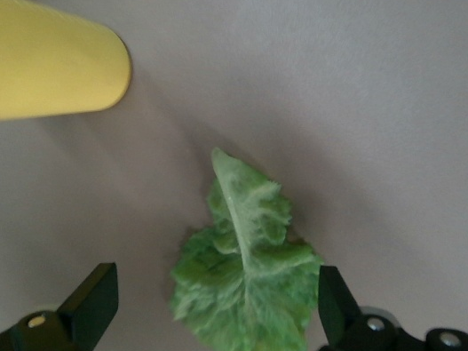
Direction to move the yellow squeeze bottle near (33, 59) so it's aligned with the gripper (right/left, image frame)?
right
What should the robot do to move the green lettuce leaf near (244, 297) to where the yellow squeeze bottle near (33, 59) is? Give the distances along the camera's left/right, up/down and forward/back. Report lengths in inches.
left: 3.8 inches, up: 5.9 inches, back: 3.7 inches
